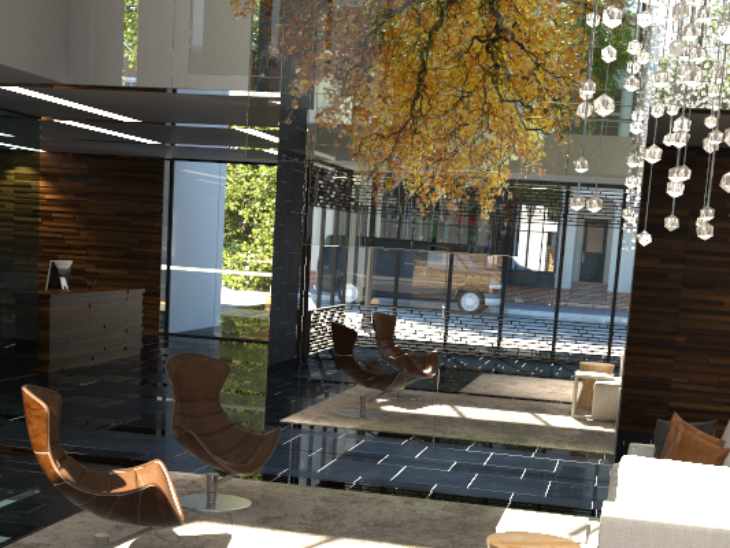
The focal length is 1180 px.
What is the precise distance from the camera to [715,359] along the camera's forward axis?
38.1ft

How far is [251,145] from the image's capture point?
8.61 m

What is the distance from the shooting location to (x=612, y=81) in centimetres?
806

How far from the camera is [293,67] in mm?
8535

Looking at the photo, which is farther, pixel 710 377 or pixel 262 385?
pixel 262 385

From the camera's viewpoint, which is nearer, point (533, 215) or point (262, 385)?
point (533, 215)

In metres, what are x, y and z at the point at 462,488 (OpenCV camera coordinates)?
(0.70, 1.54, 8.39)

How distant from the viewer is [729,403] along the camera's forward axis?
11585 mm

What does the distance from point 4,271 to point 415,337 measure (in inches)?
208

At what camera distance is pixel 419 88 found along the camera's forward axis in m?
8.34

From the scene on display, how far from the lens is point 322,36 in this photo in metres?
8.49

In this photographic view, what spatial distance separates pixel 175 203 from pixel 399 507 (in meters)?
12.5

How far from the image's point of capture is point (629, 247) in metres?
8.93

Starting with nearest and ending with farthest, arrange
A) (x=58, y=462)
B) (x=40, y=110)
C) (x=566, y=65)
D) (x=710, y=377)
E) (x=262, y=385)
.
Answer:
(x=58, y=462)
(x=566, y=65)
(x=710, y=377)
(x=40, y=110)
(x=262, y=385)

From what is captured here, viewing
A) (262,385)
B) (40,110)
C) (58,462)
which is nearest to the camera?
(58,462)

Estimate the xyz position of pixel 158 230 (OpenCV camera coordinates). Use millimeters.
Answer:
(-3295, -650, 19129)

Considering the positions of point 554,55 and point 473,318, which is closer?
point 554,55

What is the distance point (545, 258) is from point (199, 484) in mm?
3146

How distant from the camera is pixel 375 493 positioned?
7968 millimetres

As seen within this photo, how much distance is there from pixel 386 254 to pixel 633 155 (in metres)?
6.17

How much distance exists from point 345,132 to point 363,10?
2.66 ft

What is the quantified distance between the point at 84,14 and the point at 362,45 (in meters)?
2.69

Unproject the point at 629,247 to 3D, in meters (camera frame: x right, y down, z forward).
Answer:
(1.97, -0.18, 8.93)
